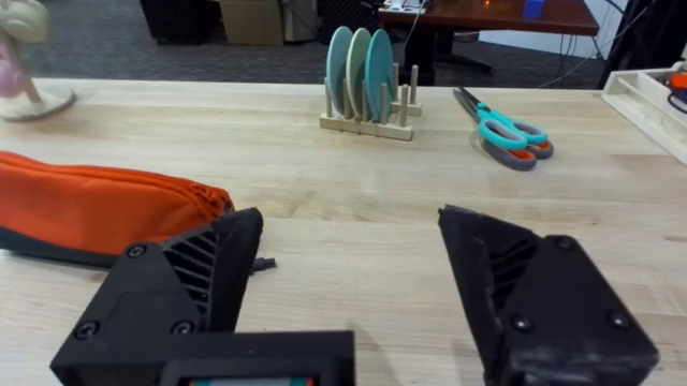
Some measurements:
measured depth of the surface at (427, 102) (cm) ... 59.5
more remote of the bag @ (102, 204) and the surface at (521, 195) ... surface at (521, 195)
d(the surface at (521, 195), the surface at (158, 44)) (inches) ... 139.5
